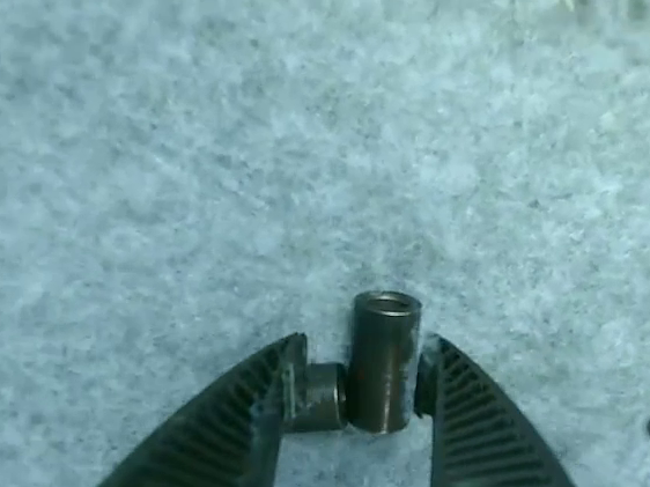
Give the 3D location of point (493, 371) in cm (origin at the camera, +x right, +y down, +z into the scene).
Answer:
(4.7, 3.6, 14.5)

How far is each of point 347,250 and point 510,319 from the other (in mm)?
49

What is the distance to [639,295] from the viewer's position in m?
0.136

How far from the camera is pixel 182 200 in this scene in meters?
0.146

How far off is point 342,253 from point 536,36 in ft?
0.240

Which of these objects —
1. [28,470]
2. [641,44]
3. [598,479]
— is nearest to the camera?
[641,44]

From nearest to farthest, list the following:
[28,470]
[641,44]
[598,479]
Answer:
[641,44] < [598,479] < [28,470]

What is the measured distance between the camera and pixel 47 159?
149 mm

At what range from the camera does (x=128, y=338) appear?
0.156 m

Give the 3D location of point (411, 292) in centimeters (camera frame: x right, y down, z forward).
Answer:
(2.4, 1.3, 14.3)

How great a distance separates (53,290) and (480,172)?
12.6 centimetres

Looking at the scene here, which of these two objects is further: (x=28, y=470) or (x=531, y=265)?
(x=28, y=470)

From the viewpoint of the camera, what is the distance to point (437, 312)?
0.471 ft

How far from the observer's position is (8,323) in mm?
161

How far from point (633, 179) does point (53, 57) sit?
15.5 cm

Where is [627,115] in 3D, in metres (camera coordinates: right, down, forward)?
(0.075, -0.032, 0.128)

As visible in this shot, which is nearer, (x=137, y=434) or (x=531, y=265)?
(x=531, y=265)

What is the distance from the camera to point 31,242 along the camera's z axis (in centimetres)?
15.5

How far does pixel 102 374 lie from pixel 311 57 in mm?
111

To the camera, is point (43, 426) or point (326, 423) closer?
point (326, 423)

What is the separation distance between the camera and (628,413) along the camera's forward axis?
0.465 ft

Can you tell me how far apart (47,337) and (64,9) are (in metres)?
0.092

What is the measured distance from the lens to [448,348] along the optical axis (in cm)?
12.6
